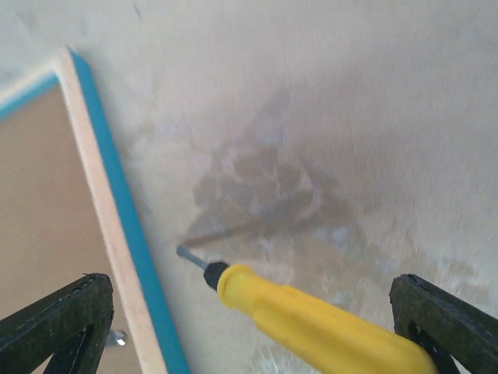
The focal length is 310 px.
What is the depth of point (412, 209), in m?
0.162
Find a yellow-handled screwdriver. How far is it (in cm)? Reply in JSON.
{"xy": [332, 339], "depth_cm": 7.8}
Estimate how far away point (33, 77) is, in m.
0.229
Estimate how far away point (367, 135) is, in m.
0.177
